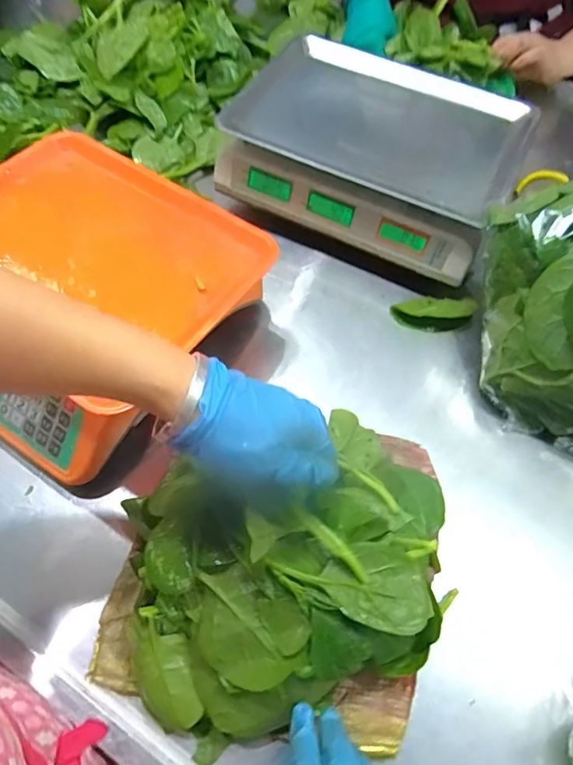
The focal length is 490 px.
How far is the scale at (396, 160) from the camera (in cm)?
64.5
